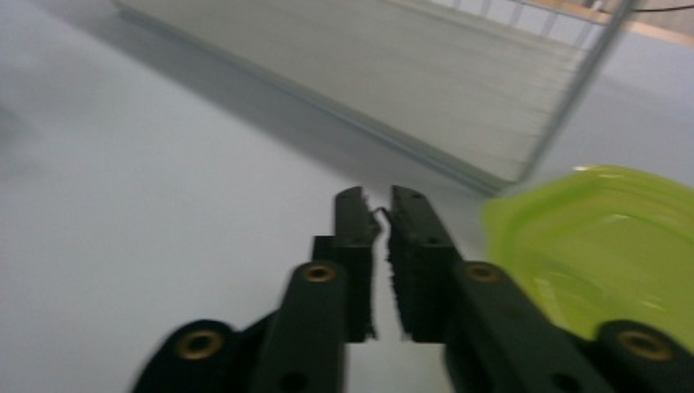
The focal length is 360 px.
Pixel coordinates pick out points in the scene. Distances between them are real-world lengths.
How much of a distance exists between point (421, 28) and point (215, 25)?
0.171 meters

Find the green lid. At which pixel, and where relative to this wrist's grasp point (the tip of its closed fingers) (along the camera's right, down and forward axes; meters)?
[606,246], offset (0.128, 0.020, 0.074)

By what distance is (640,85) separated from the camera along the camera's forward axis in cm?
26.1

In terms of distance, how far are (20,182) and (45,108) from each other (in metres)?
0.072

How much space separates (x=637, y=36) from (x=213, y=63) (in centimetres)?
35.5

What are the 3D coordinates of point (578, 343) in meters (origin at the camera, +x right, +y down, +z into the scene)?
(0.039, 0.025, 0.059)

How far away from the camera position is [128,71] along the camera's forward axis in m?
0.290

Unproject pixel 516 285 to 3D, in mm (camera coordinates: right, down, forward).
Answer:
(32, 17, 67)

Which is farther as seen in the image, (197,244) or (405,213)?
(197,244)

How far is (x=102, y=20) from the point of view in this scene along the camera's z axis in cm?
33.6

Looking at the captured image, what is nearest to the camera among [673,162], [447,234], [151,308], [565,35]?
[447,234]

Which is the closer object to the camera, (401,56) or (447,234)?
(447,234)

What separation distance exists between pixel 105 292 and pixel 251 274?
7.7cm

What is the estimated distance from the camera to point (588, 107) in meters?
0.249

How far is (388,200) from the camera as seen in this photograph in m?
0.211

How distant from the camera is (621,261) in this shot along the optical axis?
0.181m

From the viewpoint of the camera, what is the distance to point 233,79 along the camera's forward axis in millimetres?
280

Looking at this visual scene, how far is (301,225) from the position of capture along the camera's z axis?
0.204 metres
